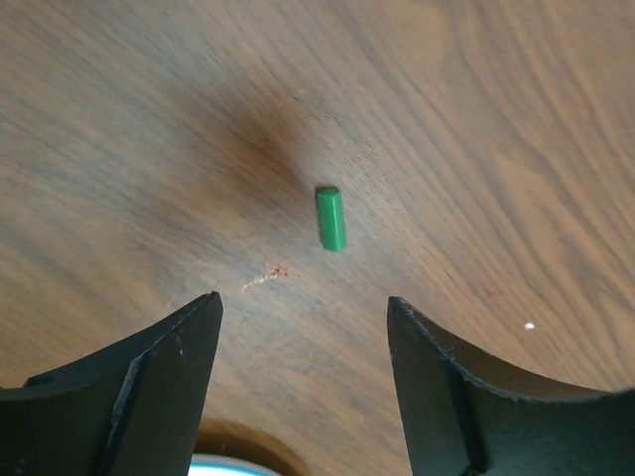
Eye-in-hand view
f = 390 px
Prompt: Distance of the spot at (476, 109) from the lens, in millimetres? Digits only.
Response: 198

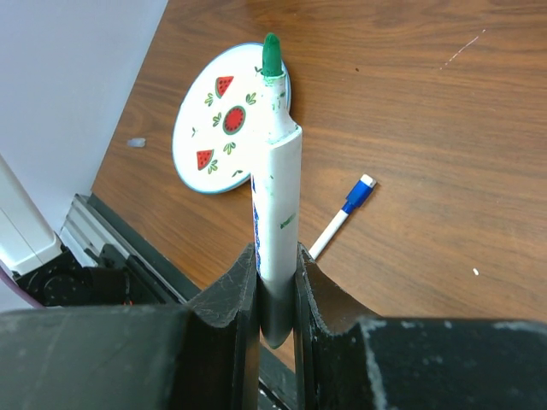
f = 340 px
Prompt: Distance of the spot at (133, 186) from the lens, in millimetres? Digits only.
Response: 578

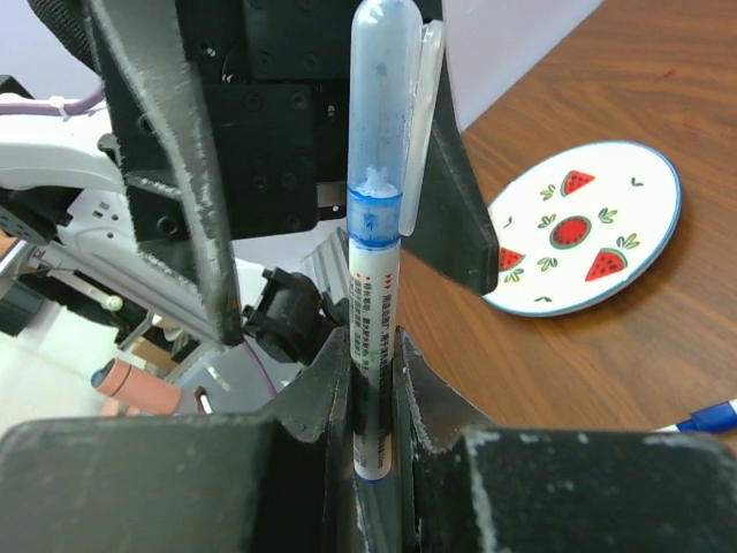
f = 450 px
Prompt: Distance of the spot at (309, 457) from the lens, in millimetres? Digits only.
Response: 46

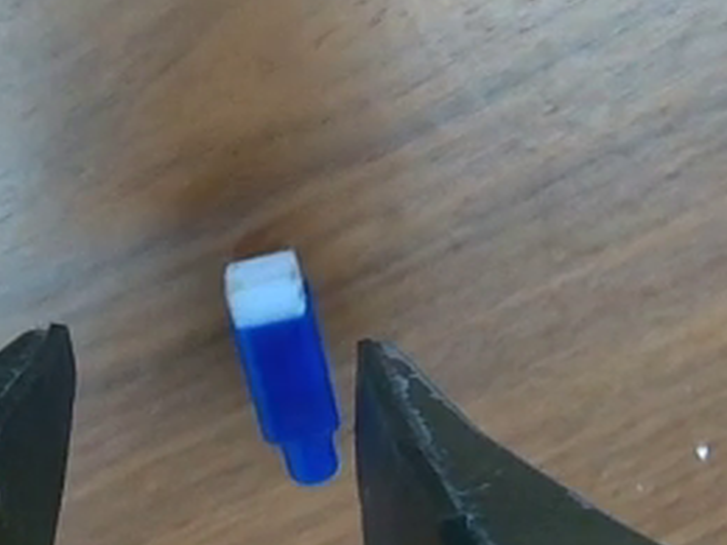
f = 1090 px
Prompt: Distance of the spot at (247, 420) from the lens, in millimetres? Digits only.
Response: 192

